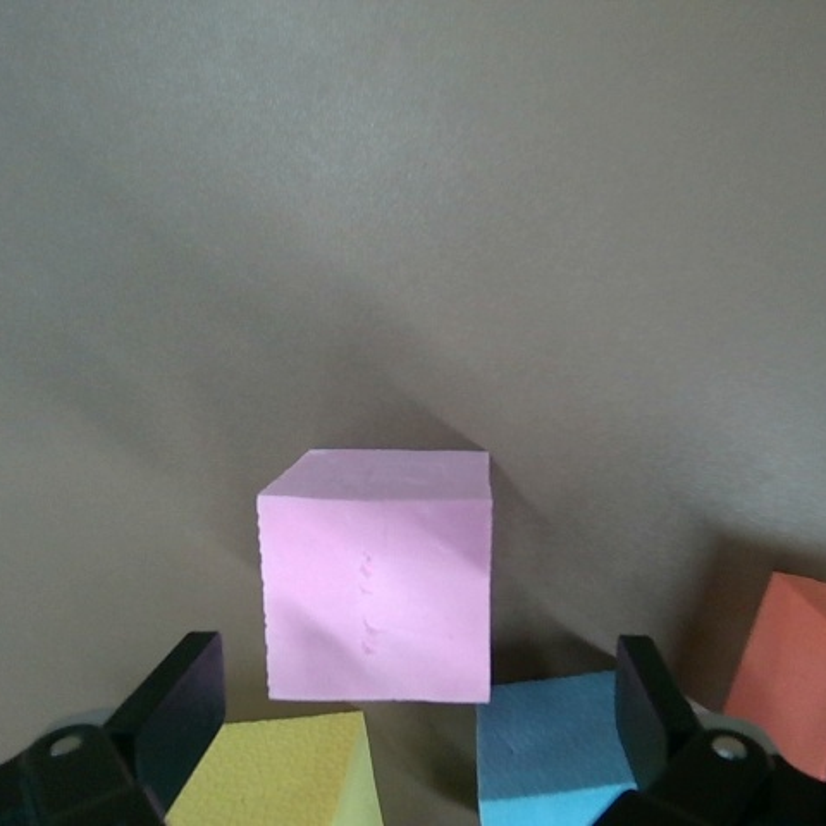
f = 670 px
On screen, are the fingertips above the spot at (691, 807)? Yes
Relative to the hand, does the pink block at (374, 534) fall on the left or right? Left
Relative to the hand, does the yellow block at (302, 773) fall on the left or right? Left
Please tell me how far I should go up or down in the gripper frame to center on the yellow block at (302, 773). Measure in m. 0.061m down
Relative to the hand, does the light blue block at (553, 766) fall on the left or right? Right
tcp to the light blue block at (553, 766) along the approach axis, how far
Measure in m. 0.035m
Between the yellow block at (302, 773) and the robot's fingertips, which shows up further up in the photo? The robot's fingertips
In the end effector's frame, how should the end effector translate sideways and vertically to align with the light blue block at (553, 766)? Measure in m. 0.038m right and 0.047m down
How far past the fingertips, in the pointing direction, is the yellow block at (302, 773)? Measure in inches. 2.1in
